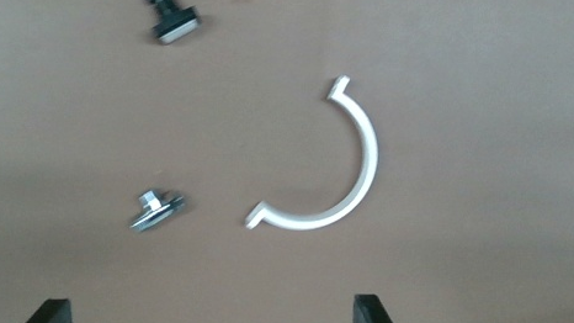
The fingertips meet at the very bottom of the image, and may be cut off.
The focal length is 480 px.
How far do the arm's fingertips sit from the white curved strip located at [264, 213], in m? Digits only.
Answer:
0.376
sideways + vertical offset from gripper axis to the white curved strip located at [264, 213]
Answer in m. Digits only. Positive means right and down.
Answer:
(0.031, 0.068)
